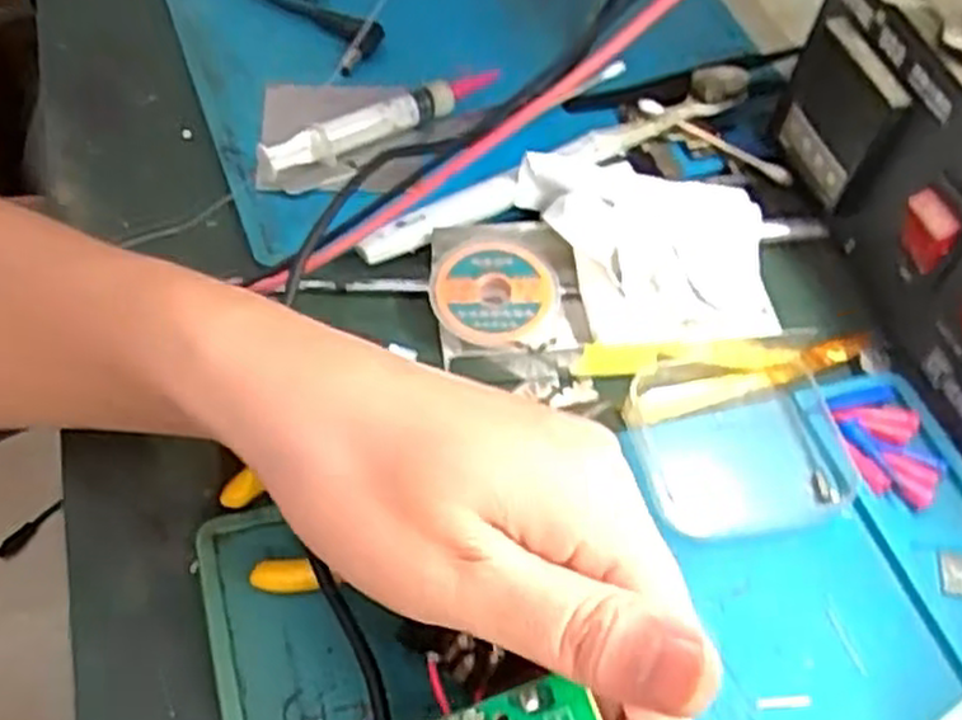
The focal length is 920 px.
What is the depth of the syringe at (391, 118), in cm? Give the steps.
Opposite edges: (259, 171), (497, 78)
Physical size ≈ 10.7 cm
Apparent size = √((497 − 259)² + (171 − 78)²) = 256 px
Depth = focal length × physical size / apparent size = 920 × 10.7 / 256 = 38.5 cm
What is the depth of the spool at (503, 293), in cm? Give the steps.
Opposite edges: (429, 293), (560, 293)
Physical size ≈ 4.7 cm
Apparent size = 560 − 429 = 131 px
Depth = focal length × physical size / apparent size = 920 × 4.7 / 131 = 33.0 cm
